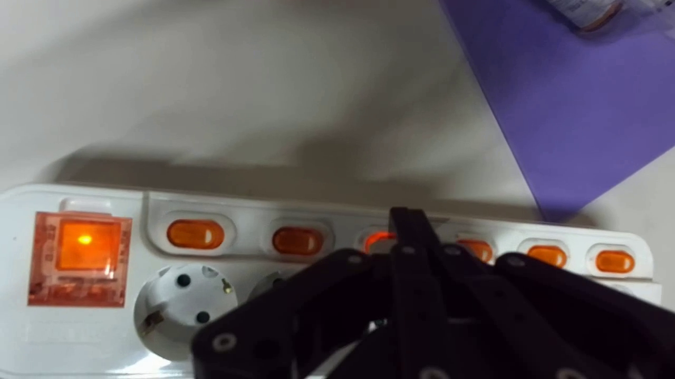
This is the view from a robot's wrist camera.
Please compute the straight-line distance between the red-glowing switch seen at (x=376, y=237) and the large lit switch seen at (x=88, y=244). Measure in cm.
11.4
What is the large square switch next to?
It is next to a round socket, on its left.
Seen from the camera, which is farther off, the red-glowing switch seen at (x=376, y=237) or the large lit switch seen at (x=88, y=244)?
red-glowing switch
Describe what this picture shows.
A black gripper is over a white power strip with orange switches, which lies on a pale surface near a purple sheet.
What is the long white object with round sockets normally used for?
It is used to plug in several electrical devices at once.
